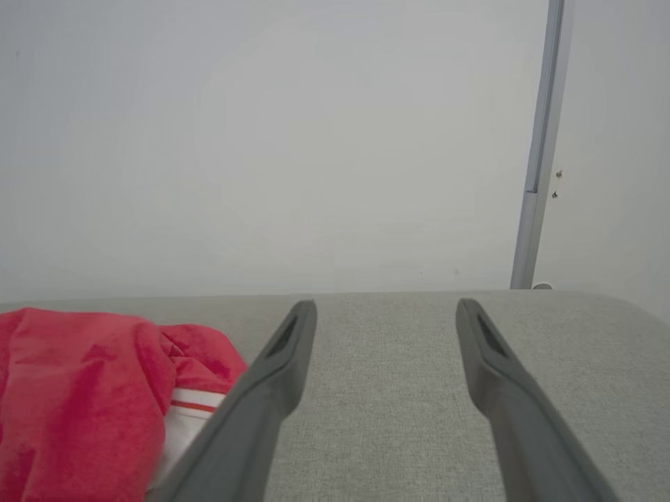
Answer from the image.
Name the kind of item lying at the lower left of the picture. Red fabric item
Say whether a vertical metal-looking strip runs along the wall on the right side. Yes, it does
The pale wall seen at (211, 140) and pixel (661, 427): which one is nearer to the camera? Pixel (661, 427)
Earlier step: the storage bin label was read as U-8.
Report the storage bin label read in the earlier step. U-8
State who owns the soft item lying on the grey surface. The photo can't show who owns it.
